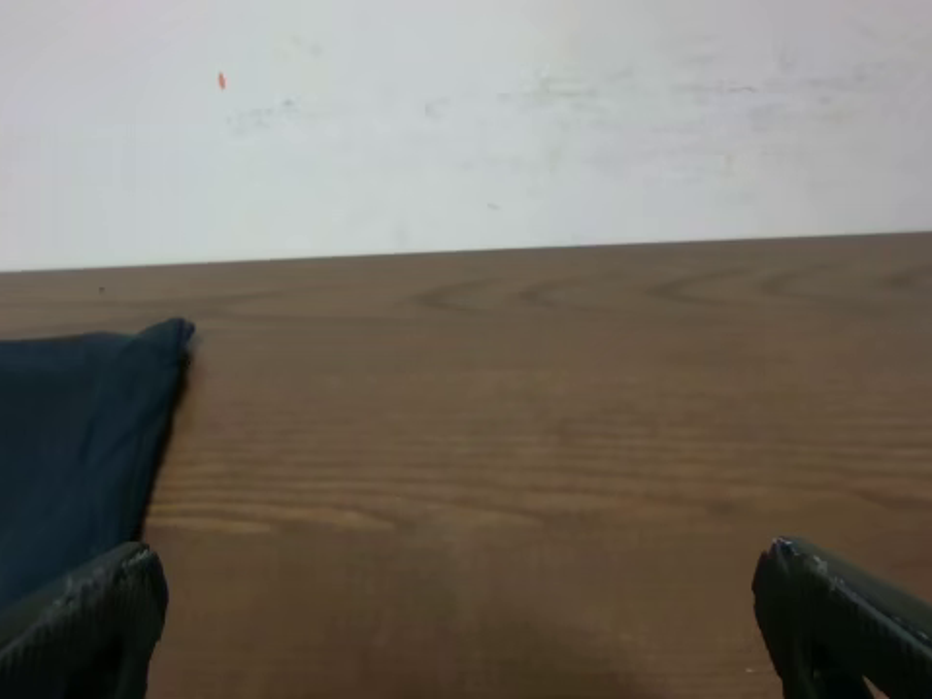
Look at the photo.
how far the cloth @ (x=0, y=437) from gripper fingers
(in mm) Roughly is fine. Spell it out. Three hundred eighty-nine millimetres
